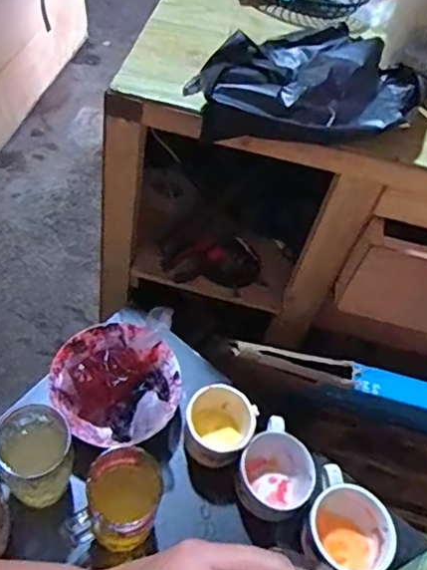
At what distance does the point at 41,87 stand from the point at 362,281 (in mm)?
1972

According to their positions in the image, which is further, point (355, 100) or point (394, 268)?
point (394, 268)

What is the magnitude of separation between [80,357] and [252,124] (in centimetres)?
36.0

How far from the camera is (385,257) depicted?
2.346ft

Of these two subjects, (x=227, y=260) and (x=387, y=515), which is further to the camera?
(x=227, y=260)

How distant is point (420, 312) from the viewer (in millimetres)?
776

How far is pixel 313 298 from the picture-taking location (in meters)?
0.847

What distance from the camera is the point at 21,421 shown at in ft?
2.034

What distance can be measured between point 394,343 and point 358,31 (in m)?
0.466

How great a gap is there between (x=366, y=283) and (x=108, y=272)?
0.385 metres

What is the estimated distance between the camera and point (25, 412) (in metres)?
0.616

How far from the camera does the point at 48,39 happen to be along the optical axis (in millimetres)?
2224

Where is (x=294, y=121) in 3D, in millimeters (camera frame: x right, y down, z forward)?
(83, -171, 595)

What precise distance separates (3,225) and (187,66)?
1350 millimetres

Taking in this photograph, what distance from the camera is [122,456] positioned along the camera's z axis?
614 millimetres

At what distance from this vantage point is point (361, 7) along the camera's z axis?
80.1cm

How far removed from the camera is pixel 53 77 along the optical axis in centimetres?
237.3

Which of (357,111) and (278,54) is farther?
(278,54)

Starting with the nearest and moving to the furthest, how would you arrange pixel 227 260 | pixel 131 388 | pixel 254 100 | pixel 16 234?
1. pixel 254 100
2. pixel 131 388
3. pixel 227 260
4. pixel 16 234

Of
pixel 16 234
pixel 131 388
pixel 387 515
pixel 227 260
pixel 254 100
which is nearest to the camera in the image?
pixel 254 100

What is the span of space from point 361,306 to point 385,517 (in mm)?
248

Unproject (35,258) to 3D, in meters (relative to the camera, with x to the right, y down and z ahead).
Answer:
(-0.565, -0.085, 1.800)

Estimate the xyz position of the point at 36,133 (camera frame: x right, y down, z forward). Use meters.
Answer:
(-0.694, -0.594, 2.172)
